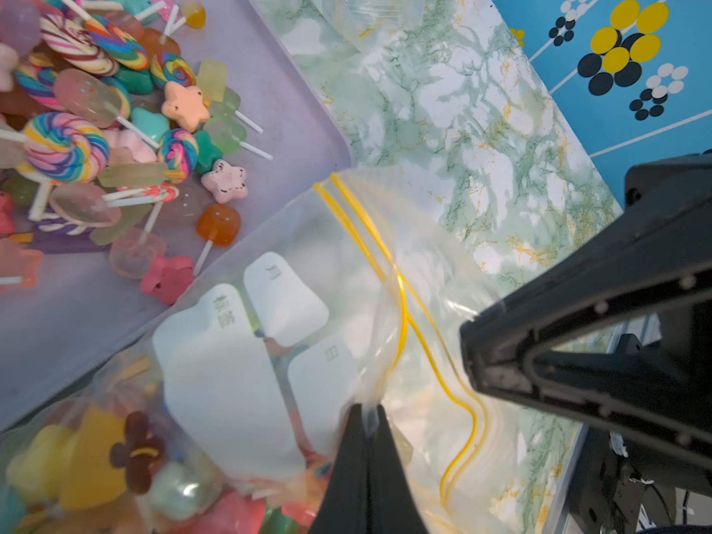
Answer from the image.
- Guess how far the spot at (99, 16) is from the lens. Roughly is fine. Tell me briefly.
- The spot at (99, 16) is at a depth of 0.14 metres.
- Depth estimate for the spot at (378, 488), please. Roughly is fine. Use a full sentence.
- The spot at (378, 488) appears at a camera distance of 0.06 metres.
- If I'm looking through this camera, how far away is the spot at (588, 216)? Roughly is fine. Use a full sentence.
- In camera coordinates, the spot at (588, 216) has a depth of 0.37 metres.
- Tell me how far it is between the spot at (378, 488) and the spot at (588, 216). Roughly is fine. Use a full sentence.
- A string stretched from the spot at (378, 488) to the spot at (588, 216) would measure 0.44 metres.
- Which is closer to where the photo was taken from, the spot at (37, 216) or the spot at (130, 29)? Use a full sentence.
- For the spot at (37, 216) versus the spot at (130, 29), closer to the camera is the spot at (37, 216).
